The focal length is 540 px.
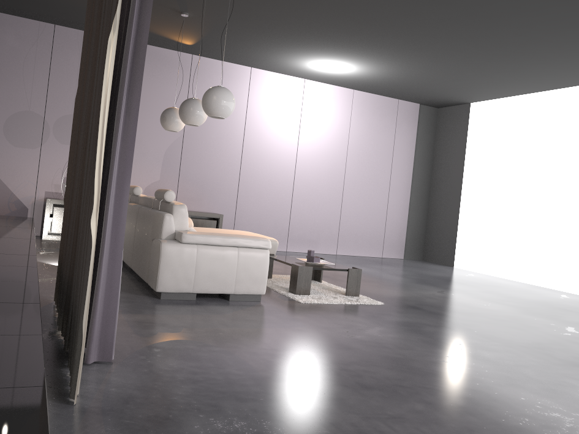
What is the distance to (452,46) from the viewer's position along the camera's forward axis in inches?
263

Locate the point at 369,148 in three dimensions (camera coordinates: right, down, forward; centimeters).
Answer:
(148, -126, 995)

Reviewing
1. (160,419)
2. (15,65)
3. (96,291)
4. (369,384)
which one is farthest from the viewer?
(15,65)

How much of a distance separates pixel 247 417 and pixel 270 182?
7096mm

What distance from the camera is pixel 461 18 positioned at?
5.69 meters

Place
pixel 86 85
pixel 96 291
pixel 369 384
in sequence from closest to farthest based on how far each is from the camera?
pixel 96 291 < pixel 369 384 < pixel 86 85

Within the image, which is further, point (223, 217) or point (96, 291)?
point (223, 217)

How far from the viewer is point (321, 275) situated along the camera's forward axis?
603cm

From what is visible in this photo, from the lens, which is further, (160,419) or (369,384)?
(369,384)

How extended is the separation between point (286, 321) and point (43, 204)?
5.14 metres

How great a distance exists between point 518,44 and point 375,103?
3.76m

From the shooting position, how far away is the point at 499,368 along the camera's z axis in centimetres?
333

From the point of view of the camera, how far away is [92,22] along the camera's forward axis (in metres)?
3.26

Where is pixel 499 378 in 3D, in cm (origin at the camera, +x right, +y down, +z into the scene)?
(118, 91, 311)

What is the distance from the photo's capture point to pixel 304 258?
594 centimetres

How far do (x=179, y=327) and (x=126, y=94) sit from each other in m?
1.57

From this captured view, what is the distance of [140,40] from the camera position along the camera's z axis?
2519 mm

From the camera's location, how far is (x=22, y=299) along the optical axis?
2.44 m

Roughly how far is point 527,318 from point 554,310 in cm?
89

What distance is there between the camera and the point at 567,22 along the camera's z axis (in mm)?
5526

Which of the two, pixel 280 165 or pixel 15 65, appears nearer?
pixel 15 65

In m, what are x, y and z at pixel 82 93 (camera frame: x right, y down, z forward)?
(-1.31, -0.78, 3.40)

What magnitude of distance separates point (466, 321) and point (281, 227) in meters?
4.90
